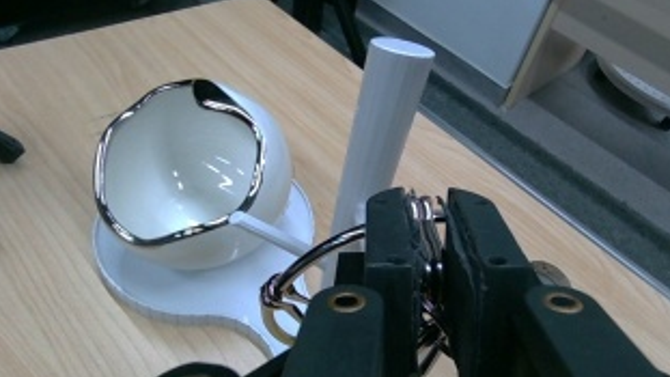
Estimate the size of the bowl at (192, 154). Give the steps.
Actual span ≈ 13.0 cm
Opposite edges: (95, 174), (291, 174)
Apparent span = 291 - 95 = 196 px
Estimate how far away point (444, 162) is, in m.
0.509
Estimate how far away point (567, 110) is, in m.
1.725
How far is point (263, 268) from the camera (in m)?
0.362
